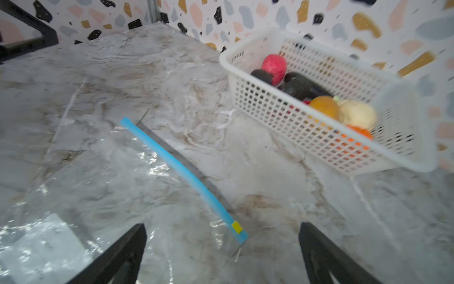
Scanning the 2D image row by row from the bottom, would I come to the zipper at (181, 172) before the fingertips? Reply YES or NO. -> NO.
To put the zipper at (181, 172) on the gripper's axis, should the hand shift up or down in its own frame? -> Down.
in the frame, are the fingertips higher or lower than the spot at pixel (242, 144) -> Lower.
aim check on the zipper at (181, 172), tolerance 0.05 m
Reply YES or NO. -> NO
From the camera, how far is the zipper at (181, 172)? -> About 0.250 m.
